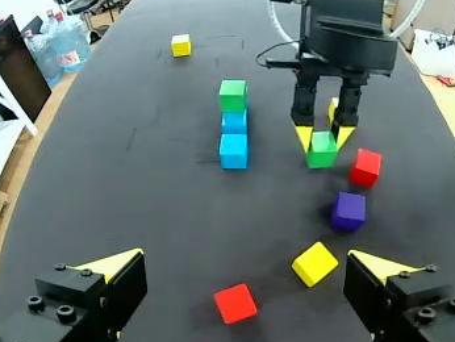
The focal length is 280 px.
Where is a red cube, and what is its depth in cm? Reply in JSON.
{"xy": [236, 301], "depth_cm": 21.8}
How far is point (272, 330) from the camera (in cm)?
22.4
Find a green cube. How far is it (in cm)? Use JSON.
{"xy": [233, 88], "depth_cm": 33.4}
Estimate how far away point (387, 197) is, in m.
0.302
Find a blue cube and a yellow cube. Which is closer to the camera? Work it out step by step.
Blue cube: at (233, 144), depth ≈ 32.2 cm
Yellow cube: at (314, 262), depth ≈ 23.6 cm
Compare the depths: 23.6 < 32.2
Answer: yellow cube
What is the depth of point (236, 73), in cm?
44.9
